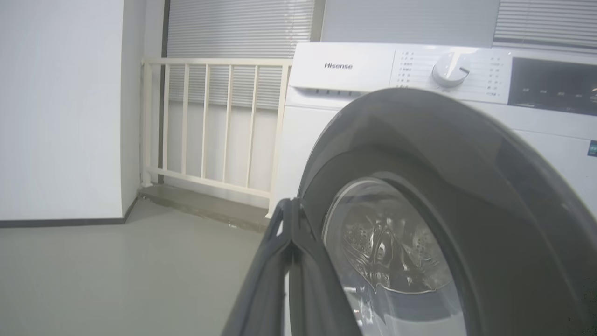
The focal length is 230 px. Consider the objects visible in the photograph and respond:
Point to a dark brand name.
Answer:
(338, 66)

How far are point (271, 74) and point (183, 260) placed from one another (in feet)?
3.319

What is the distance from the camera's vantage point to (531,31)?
0.955 metres

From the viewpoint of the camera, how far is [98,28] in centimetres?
103.4

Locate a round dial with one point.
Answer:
[450, 68]

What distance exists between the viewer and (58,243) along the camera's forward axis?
0.996 metres

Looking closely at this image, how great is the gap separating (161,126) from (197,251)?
92.0 centimetres

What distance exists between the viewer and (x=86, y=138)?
1.104 meters

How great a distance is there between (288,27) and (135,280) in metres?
1.345

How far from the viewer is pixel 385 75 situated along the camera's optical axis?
42.5 cm

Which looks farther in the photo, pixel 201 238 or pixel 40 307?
pixel 201 238

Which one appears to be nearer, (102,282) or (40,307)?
(40,307)

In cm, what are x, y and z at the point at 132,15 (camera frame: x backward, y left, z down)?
(-116.7, 85.9, -77.7)

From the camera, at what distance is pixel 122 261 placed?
3.104 ft

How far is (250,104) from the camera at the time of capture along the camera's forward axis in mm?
1339

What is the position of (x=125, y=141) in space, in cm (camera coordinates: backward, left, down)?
(-124.1, 93.3, -12.1)

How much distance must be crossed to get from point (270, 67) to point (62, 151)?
1.105 meters

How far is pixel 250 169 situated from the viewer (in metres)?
1.422

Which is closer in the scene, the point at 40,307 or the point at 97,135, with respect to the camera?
the point at 40,307
